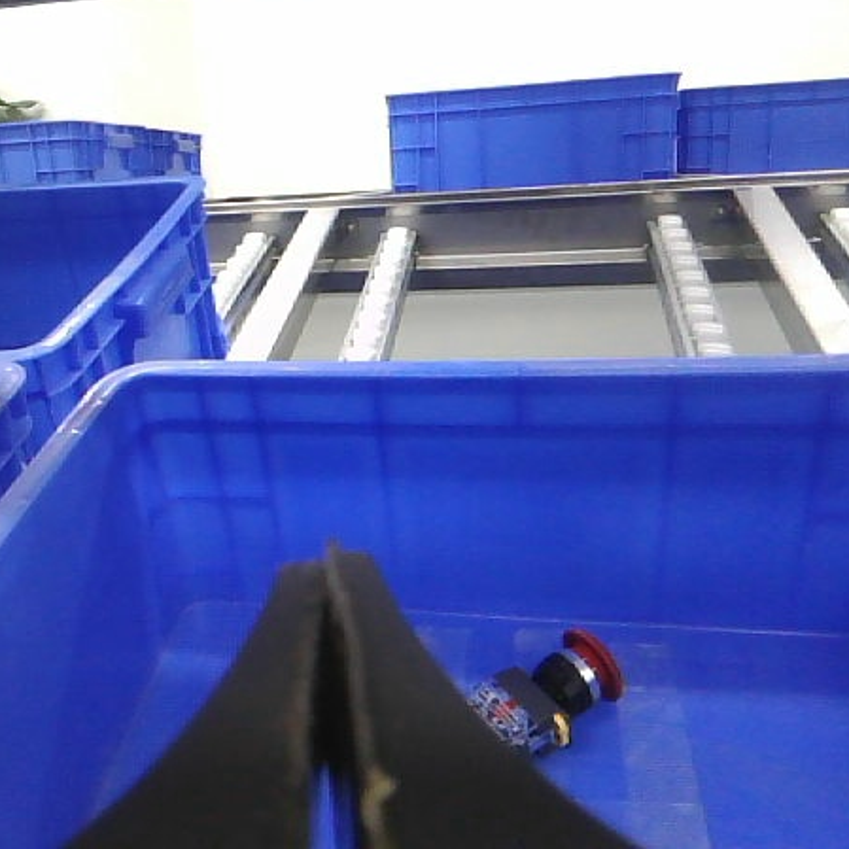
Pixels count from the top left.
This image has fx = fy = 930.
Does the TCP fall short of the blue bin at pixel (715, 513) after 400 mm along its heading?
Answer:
No
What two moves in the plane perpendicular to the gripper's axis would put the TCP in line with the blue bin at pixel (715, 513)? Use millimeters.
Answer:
You'd move 195 mm to the right and 155 mm down.
